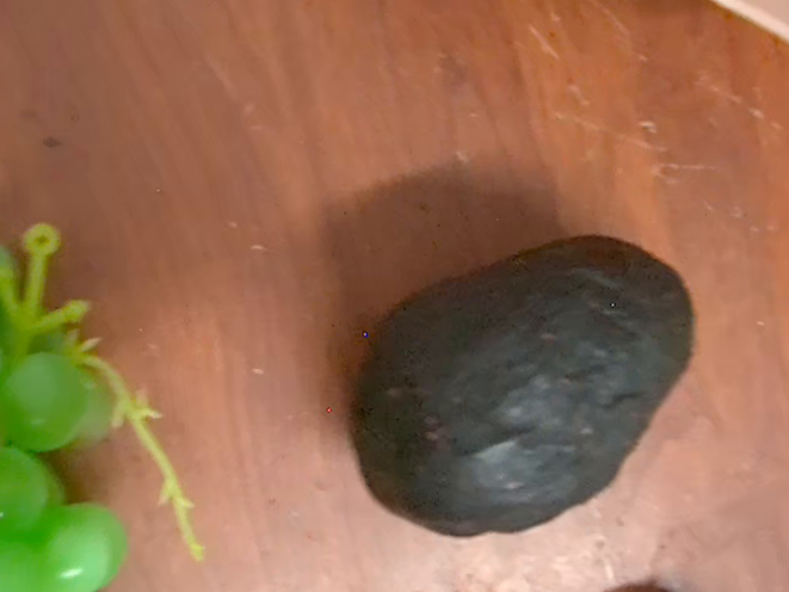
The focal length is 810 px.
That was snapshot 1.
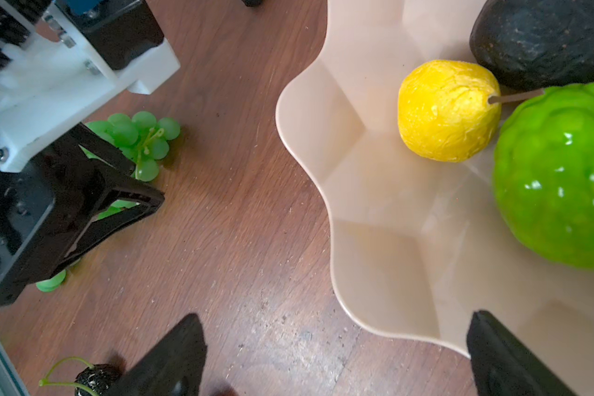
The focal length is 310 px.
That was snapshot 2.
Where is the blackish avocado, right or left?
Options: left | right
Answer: right
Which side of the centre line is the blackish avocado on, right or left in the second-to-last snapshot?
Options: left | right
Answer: right
